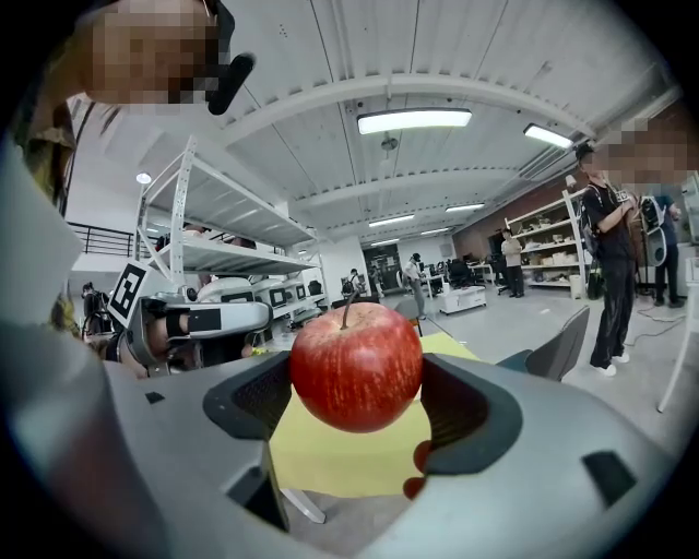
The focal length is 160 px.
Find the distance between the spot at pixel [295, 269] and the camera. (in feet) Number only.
6.8
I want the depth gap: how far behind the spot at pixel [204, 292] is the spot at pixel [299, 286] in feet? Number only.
3.3
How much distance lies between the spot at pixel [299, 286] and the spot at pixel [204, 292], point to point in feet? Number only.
3.5
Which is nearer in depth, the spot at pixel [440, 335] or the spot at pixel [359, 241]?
spot at pixel [440, 335]
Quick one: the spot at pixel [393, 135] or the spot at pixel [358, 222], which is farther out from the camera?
spot at pixel [358, 222]
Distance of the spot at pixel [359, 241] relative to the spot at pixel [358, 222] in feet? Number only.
2.9
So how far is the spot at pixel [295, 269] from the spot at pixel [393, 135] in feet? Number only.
7.5
